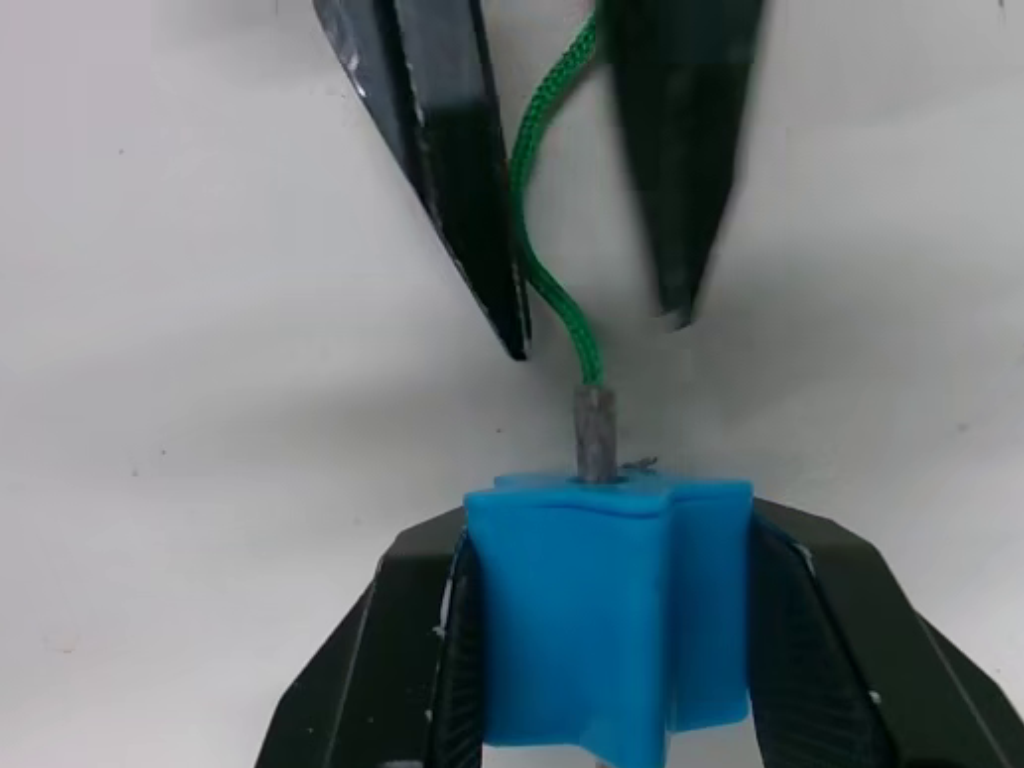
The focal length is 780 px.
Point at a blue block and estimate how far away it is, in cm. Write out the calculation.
Position in the image: (614, 584)
Edge pixels: (609, 487), (609, 763)
Span in pixels = 763 − 487 = 276 px
Real span ≈ 2.9 cm
Distance = focal length × real span ÷ span in pixels = 780 × 2.9 ÷ 276 = 8.2 cm
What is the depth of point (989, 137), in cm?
11.1
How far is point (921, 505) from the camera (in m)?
0.111
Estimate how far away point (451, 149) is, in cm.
8.2
